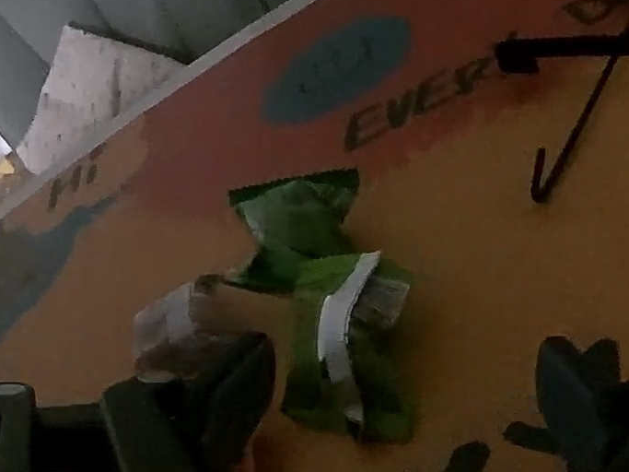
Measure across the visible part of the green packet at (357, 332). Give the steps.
Physical size: about 5.4 cm
Edge pixels: (345, 433), (367, 253)
Apparent size = sqrt((367 - 345)^2 + (433 - 253)^2) = 181 px
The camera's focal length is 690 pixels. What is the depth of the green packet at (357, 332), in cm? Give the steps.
Distance from the camera = focal length * physical size / apparent size = 690 * 5.4 / 181 = 20.6 cm
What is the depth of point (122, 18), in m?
0.97
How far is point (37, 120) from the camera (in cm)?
93.0
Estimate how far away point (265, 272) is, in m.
0.23
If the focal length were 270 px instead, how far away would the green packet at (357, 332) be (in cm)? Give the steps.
Distance from the camera = focal length * physical size / apparent size = 270 * 5.4 / 181 = 8.1 cm
